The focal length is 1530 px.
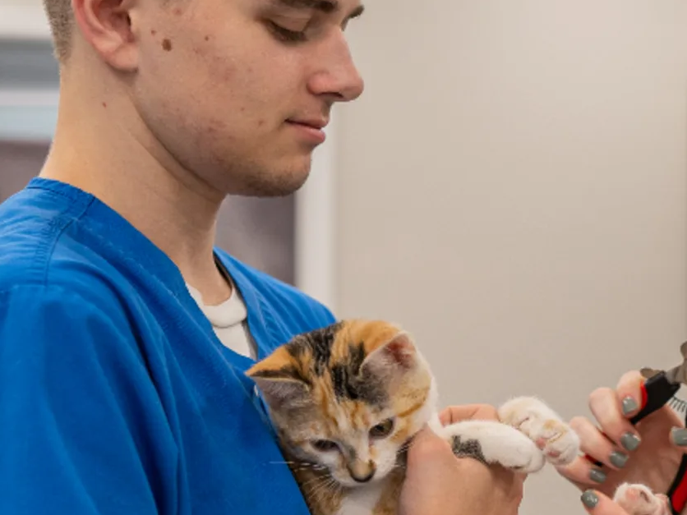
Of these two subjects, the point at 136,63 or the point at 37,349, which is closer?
the point at 37,349

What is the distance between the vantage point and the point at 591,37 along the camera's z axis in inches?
171

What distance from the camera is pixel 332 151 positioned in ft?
13.9

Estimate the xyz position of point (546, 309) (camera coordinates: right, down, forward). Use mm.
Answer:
(578, 148, 4322)

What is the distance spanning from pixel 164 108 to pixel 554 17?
331 cm

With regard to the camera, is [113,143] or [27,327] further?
[113,143]

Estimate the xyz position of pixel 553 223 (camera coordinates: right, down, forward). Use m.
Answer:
(0.60, -0.10, 4.33)

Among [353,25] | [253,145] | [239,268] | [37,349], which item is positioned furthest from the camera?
[353,25]

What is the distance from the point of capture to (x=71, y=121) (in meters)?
1.21

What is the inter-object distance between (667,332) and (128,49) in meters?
3.43

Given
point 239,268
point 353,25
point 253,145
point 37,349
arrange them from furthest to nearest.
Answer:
point 353,25 > point 239,268 > point 253,145 > point 37,349

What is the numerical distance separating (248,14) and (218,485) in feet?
1.13

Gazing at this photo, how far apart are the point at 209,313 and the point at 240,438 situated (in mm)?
146

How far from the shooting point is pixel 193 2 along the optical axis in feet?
3.73

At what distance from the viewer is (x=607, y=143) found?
14.2ft

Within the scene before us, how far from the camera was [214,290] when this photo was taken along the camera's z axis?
1.30 metres

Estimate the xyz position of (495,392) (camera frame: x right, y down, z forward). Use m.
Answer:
(0.43, 0.38, 4.30)

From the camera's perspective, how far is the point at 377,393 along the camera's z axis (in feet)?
3.81

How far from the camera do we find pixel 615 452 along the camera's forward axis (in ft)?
4.88

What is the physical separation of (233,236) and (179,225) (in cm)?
370

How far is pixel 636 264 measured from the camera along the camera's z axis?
4.36m

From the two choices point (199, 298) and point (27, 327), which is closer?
point (27, 327)

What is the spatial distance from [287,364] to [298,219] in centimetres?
316
